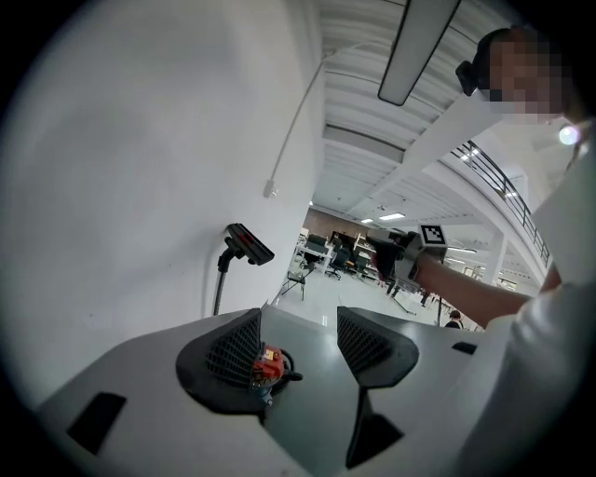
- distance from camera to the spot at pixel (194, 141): 28 centimeters
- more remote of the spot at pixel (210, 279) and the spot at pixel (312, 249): the spot at pixel (312, 249)
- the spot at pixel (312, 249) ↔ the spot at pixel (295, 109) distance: 402 centimeters
